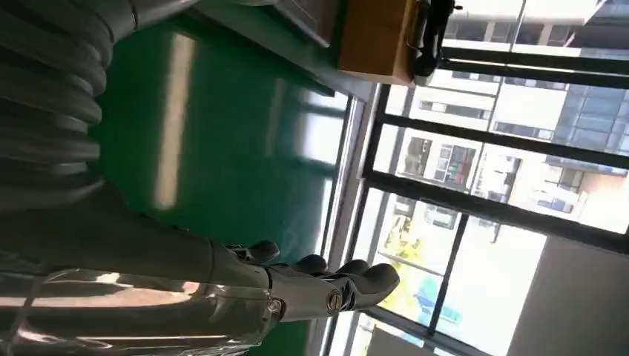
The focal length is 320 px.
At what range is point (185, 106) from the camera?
0.407m

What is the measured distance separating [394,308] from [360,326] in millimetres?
389

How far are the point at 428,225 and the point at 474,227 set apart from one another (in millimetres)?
380

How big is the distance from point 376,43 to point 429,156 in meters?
2.492

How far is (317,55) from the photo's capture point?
589 millimetres

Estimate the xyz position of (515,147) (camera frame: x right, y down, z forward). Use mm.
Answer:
(1648, -272, 2624)

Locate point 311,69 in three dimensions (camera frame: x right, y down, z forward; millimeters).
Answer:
(-6, -203, 588)

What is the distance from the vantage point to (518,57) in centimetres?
258.5

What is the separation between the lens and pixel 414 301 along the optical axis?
2963 millimetres

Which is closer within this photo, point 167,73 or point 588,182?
point 167,73

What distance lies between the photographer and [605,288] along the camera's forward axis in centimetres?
229.1

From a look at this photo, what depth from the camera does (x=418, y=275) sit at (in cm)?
294.9

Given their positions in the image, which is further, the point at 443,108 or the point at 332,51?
the point at 443,108

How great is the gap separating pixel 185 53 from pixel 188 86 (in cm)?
4.0

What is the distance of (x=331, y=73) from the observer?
0.658 metres

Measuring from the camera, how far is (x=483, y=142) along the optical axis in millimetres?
2725

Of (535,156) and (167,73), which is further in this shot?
(535,156)

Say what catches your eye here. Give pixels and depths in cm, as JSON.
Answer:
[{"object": "belt", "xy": [222, 147], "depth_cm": 48.8}]
